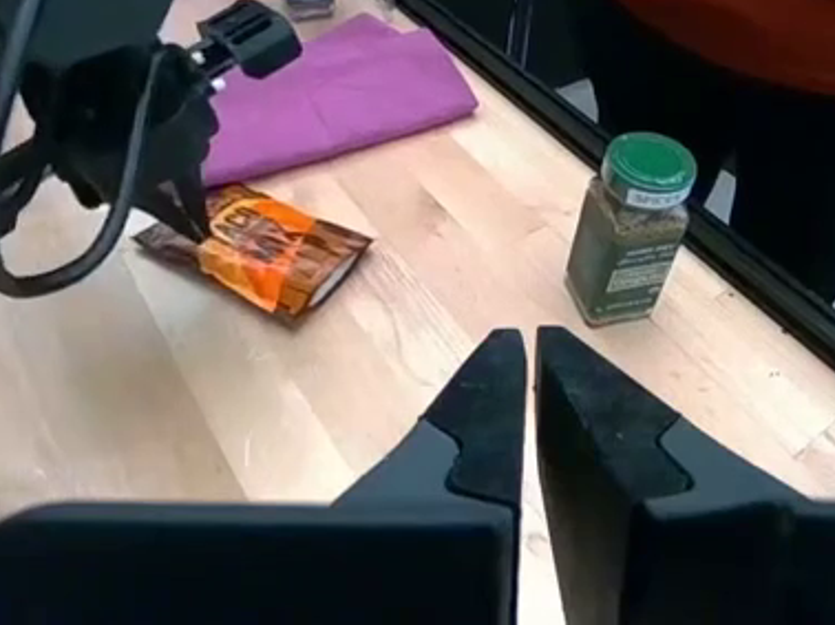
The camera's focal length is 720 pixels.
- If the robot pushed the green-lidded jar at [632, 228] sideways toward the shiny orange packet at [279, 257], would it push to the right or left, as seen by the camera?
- Left
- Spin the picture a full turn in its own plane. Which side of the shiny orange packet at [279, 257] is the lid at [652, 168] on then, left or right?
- Right
